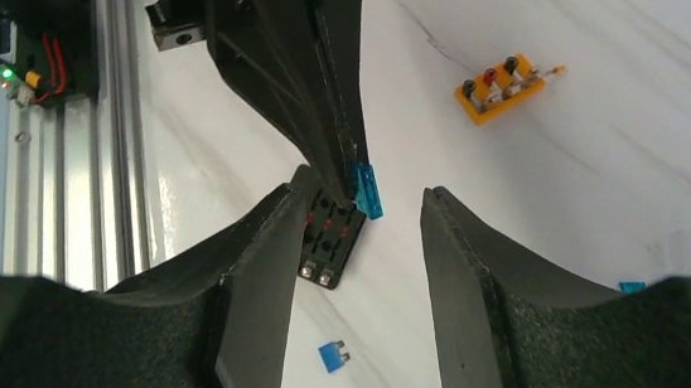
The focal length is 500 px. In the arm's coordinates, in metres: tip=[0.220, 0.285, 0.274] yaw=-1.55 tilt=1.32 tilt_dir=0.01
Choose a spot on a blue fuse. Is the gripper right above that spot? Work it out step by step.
Blue fuse: at (370, 204)
Where the gripper would land: (355, 302)
Gap right in the picture ~ 0.006 m
Gap up in the picture ~ 0.005 m
Picture right, in the arm's axes = (cos(yaw), sin(yaw)) = (cos(-1.55), sin(-1.55)) = (0.021, -1.000)
Picture up, in the arm's axes = (-sin(yaw), cos(yaw)) = (1.000, 0.021)
Move = gap right * picture right + gap up * picture up = 0.006 * (0.021, -1.000) + 0.005 * (1.000, 0.021) = (0.005, -0.006) m
Goal = tip + move = (0.220, 0.285) + (0.005, -0.006) = (0.225, 0.279) m
Length of the move = sqrt(0.005**2 + (-0.006)**2) = 0.008 m
Lined up (within 0.02 m)? 0.008 < 0.02, so yes
